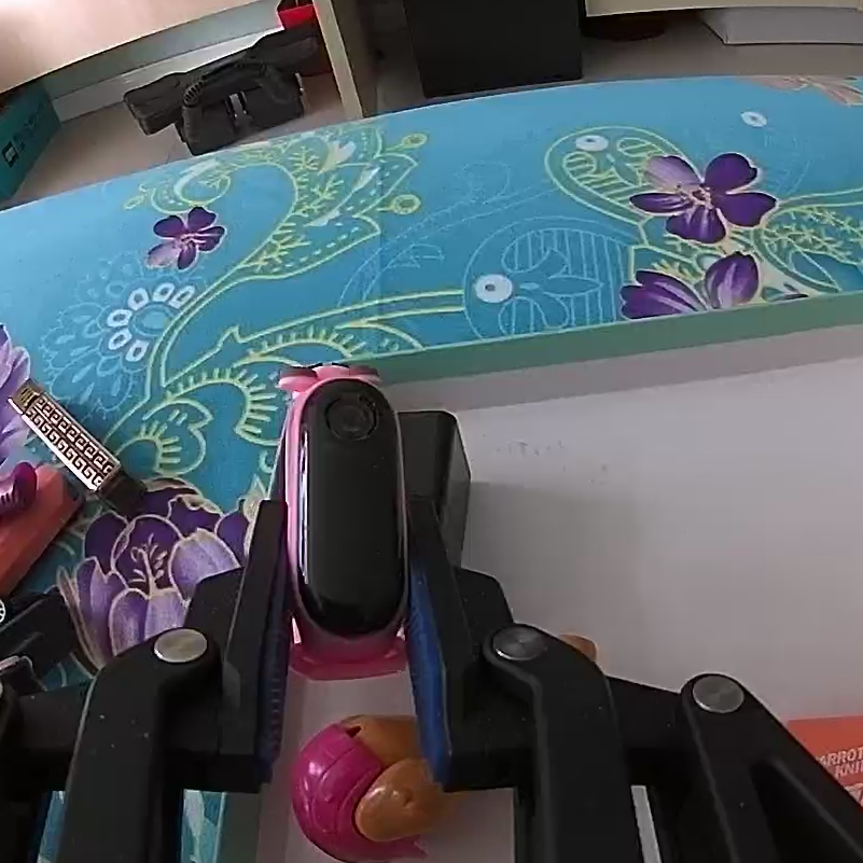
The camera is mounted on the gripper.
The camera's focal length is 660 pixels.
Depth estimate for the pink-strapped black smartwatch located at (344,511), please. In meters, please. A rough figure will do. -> approx. 0.10 meters
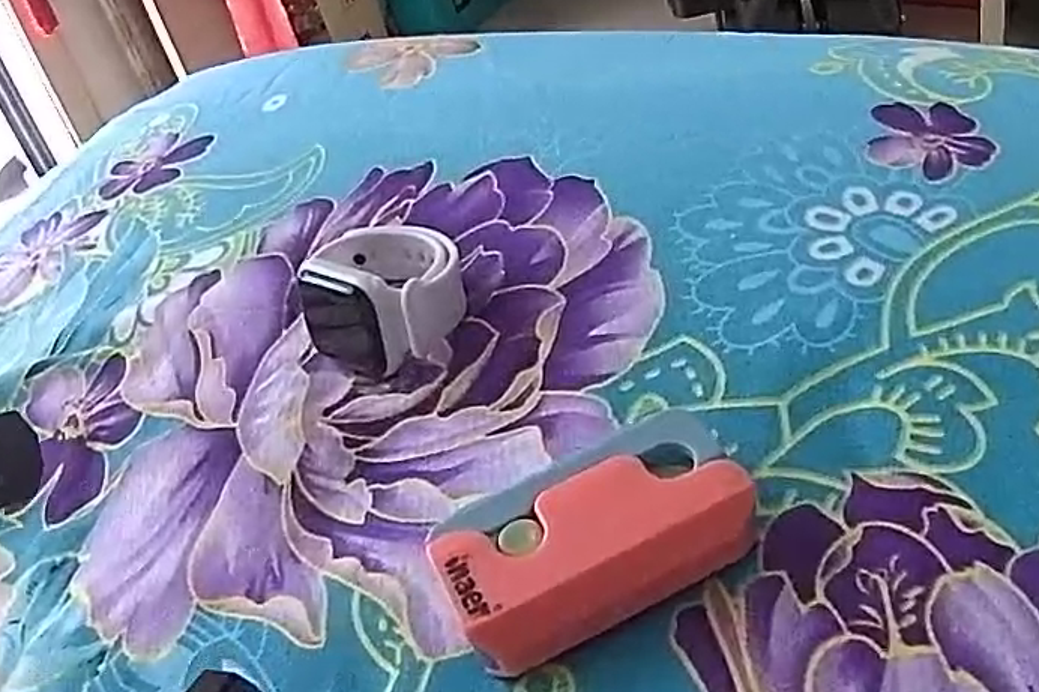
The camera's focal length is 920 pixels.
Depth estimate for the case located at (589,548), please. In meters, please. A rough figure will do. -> approx. 0.19 meters
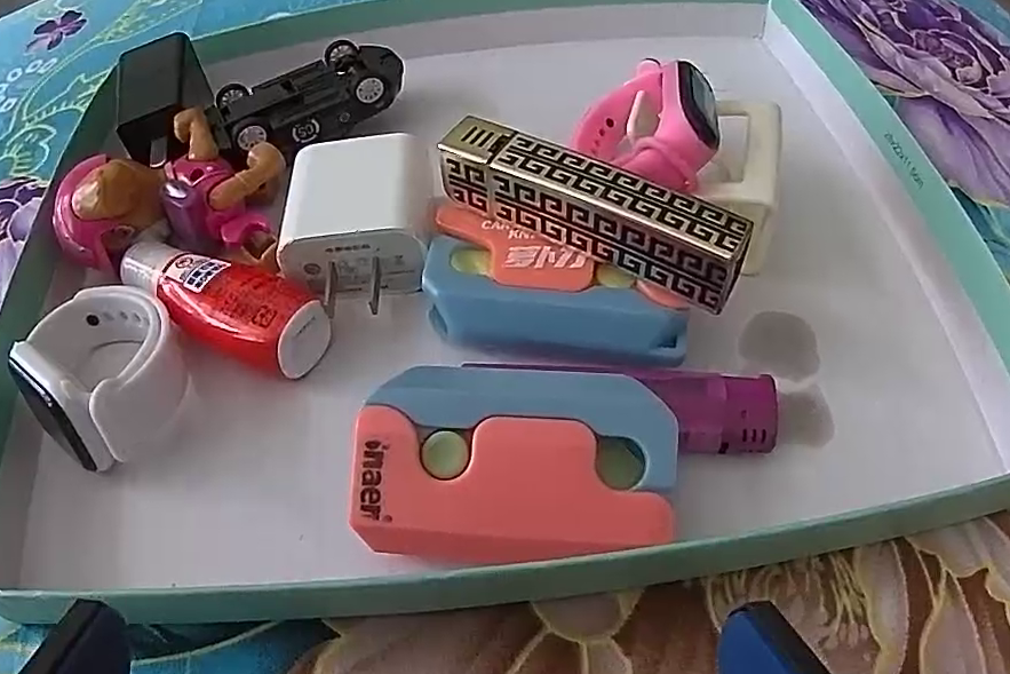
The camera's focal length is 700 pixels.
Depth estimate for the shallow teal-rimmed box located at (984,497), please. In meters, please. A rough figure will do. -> approx. 0.13 meters
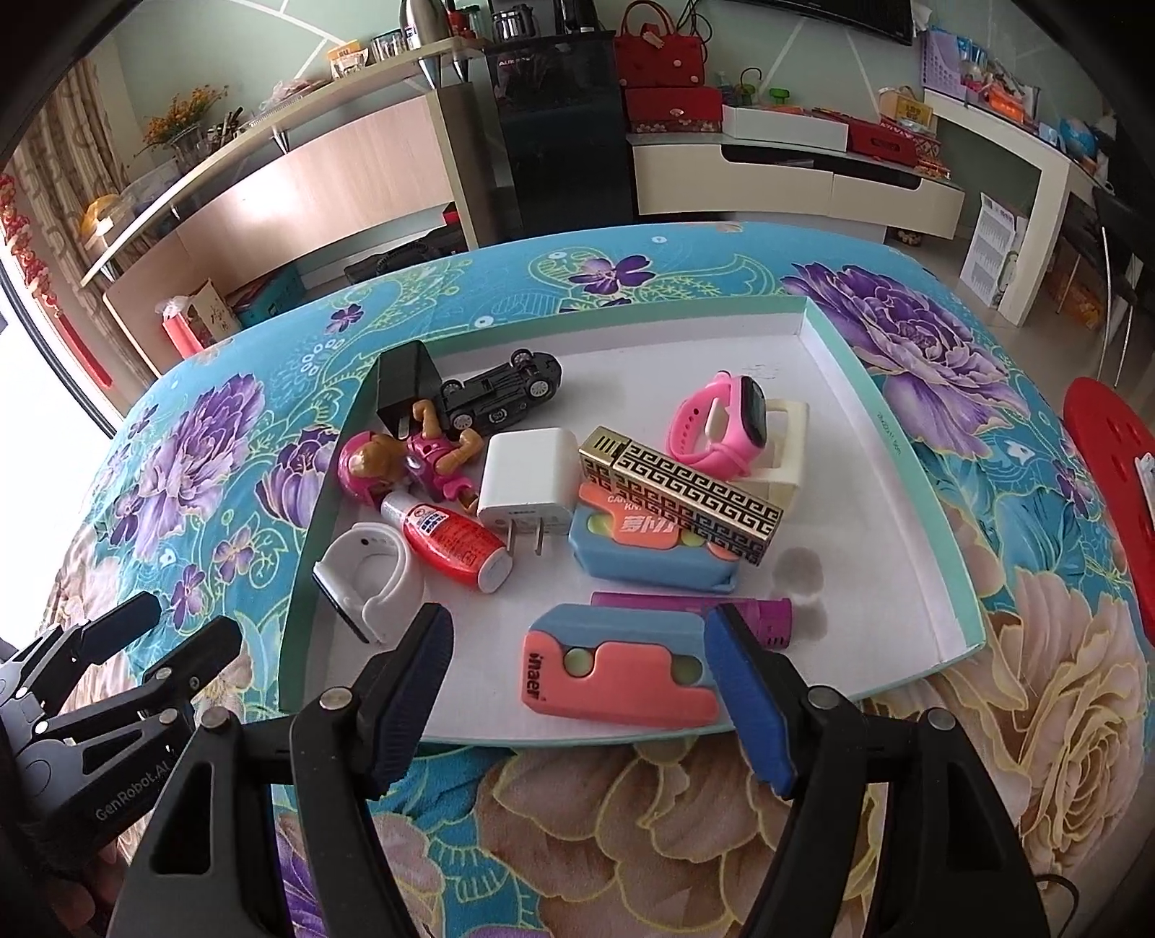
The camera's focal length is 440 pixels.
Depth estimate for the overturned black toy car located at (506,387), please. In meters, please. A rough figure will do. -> approx. 0.23 meters
